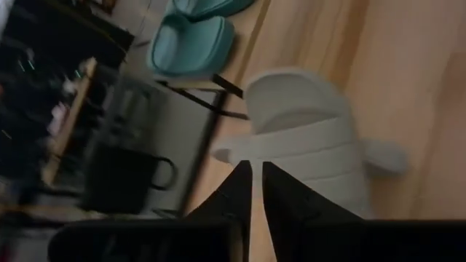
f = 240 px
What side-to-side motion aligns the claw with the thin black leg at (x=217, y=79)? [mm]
33 mm left
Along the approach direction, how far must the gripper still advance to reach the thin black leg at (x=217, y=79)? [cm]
About 21.5 cm
